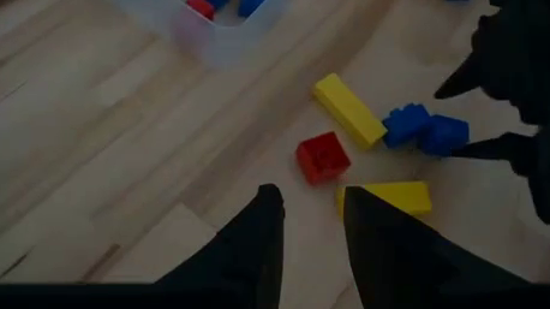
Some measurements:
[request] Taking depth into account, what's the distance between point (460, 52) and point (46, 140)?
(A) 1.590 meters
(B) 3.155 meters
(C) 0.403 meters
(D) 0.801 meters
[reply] (C) 0.403 meters
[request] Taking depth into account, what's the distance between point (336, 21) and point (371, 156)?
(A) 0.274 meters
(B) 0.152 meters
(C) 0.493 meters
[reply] (B) 0.152 meters
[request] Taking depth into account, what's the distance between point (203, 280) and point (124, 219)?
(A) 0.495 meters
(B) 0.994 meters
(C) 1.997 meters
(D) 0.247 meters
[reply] (D) 0.247 meters
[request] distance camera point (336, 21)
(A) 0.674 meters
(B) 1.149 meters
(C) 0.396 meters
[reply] (C) 0.396 meters
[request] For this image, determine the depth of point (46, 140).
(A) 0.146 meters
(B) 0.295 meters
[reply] (B) 0.295 meters
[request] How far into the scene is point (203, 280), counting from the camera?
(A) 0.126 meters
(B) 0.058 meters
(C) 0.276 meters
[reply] (B) 0.058 meters
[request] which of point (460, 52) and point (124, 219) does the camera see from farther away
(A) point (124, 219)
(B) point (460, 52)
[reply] (B) point (460, 52)
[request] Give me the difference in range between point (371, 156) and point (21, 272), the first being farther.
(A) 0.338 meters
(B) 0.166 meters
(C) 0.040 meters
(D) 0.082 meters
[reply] (D) 0.082 meters
